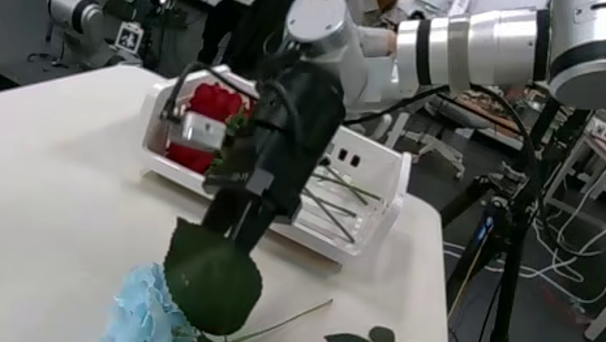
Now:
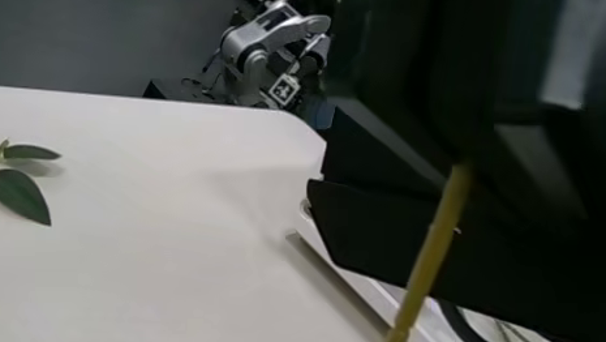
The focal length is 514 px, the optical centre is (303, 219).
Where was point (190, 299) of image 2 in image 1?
[67, 248]
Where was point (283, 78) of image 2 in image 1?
[124, 27]
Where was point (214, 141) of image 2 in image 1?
[55, 116]
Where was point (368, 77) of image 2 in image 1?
moved
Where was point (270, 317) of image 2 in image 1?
[140, 241]
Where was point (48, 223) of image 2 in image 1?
out of view
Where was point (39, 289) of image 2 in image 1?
out of view
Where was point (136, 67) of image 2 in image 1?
out of view
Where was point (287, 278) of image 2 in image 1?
[150, 208]
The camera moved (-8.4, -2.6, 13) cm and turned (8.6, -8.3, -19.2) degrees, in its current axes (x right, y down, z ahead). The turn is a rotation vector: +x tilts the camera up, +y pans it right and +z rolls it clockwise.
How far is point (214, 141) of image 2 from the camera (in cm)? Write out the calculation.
Match in image 1: (55, 116)
Lens distortion: small
With the camera's turn undone = (55, 116) rotated by (-8.6, 8.3, 19.2) degrees = (176, 139)
Parallax in x = 176 - 214 = -38 px
Pixels from centre = 176 - 303 = -127 px
Depth = (focal length × move right - pixels from centre × move ahead) / parallax = (514 × (-8.4) - (-127) × 13) / (-38) = (-4317.6 - (-1651)) / (-38) = -2666.6 / (-38) = 70.2 cm
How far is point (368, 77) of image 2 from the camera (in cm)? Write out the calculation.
Match in image 1: it moved, so can't triangulate
Depth ≈ 7.4 cm
